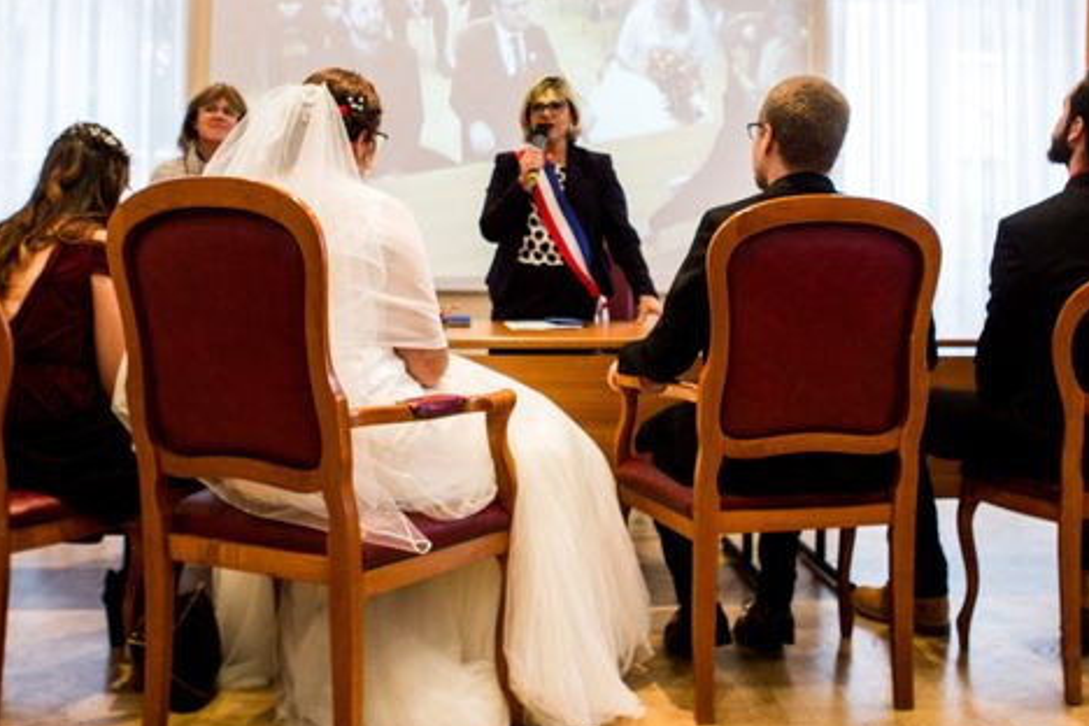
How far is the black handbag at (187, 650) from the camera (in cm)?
233.2
